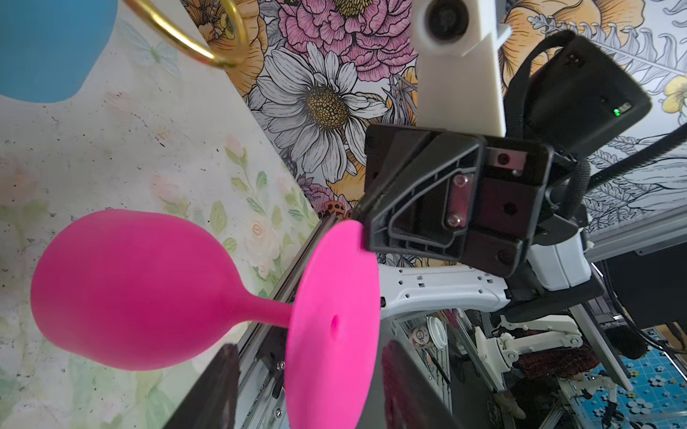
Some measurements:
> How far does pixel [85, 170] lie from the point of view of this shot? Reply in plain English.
The camera sees pixel [85, 170] at a depth of 313 mm.
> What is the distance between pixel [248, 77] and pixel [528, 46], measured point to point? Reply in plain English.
The real-world distance between pixel [248, 77] and pixel [528, 46] is approximately 576 mm.
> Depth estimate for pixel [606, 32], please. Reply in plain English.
The estimated depth of pixel [606, 32] from the camera is 537 mm.
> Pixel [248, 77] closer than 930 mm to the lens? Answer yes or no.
Yes
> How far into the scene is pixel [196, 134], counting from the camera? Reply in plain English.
Pixel [196, 134] is at a depth of 483 mm.
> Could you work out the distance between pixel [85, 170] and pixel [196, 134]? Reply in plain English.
The 3D distance between pixel [85, 170] and pixel [196, 134] comes to 193 mm.
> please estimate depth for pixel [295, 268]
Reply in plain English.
Relative to the camera, pixel [295, 268] sits at a depth of 560 mm.
